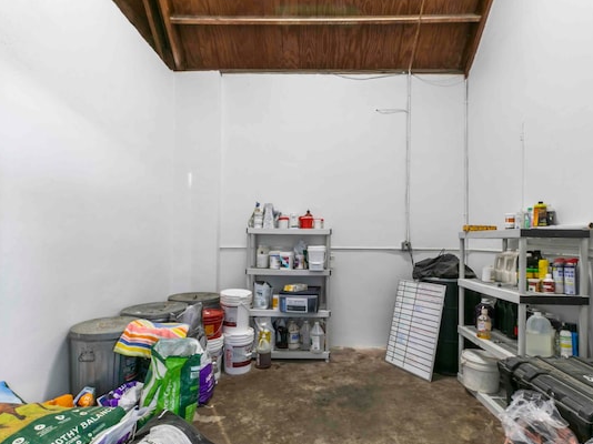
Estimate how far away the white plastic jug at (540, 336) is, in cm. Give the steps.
Edges: (541, 312), (538, 356)
Physical size ≈ 27.0 cm
Size in pixels = √((541 - 538)² + (356 - 312)²) = 44 px
Focal length ≈ 310 px
Distance from the camera = focal length · physical size / size in pixels = 310 · 27.0 / 44 = 190.2 cm
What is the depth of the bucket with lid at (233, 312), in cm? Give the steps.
Edges: (227, 288), (227, 332)
Physical size ≈ 38.0 cm
Size in pixels = 332 - 288 = 44 px
Distance from the camera = focal length · physical size / size in pixels = 310 · 38.0 / 44 = 267.7 cm
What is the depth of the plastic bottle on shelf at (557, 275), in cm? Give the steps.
Edges: (558, 257), (557, 293)
Physical size ≈ 21.4 cm
Size in pixels = √((558 - 557)² + (293 - 257)²) = 36 px
Distance from the camera = focal length · physical size / size in pixels = 310 · 21.4 / 36 = 184.3 cm
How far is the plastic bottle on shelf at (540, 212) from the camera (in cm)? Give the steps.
Edges: (539, 201), (539, 226)
Physical size ≈ 16.8 cm
Size in pixels = 226 - 201 = 25 px
Distance from the camera = focal length · physical size / size in pixels = 310 · 16.8 / 25 = 208.3 cm
